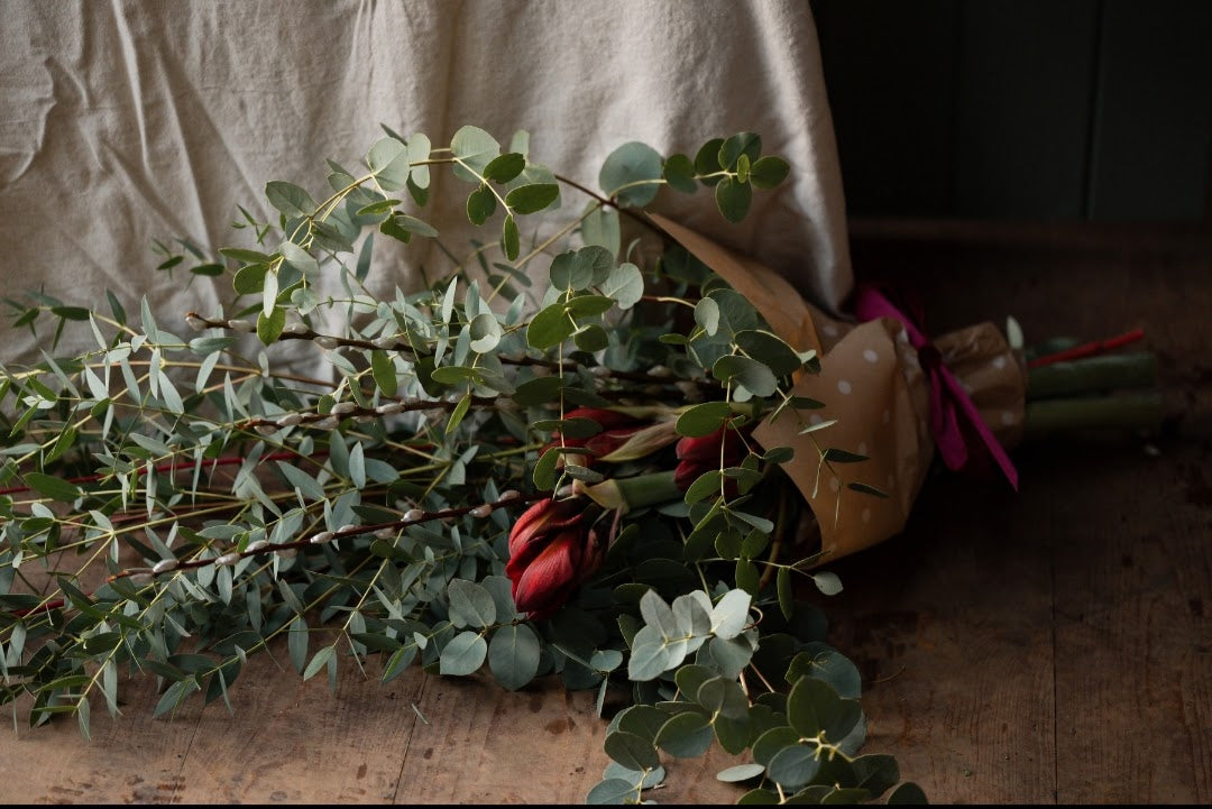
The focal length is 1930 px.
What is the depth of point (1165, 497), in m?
1.444
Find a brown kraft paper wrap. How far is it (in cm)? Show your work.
Pixel: (863, 400)
Edges: (652, 214), (928, 461)
Apparent span = √((928 − 652)² + (461 − 214)²) = 370 px
True span ≈ 26.3 cm
Depth = focal length × true span / apparent span = 1930 × 26.3 / 370 = 137.2 cm
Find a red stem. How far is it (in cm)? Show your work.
Pixel: (1087, 349)
Edges: (1027, 366), (1142, 334)
Apparent span = √((1142 − 1027)² + (366 − 334)²) = 119 px
True span ≈ 9.5 cm
Depth = focal length × true span / apparent span = 1930 × 9.5 / 119 = 154.1 cm
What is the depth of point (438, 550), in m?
1.311
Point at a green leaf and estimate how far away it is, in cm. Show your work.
Pixel: (820, 710)
Edges: (788, 695), (853, 726)
Apparent span = √((853 − 788)² + (726 − 695)²) = 72 px
True span ≈ 4.2 cm
Depth = focal length × true span / apparent span = 1930 × 4.2 / 72 = 112.6 cm
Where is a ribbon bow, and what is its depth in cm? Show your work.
Pixel: (939, 393)
Edges: (866, 286), (1015, 489)
Apparent span = √((1015 − 866)² + (489 − 286)²) = 252 px
True span ≈ 18.4 cm
Depth = focal length × true span / apparent span = 1930 × 18.4 / 252 = 140.9 cm
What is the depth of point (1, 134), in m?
1.388
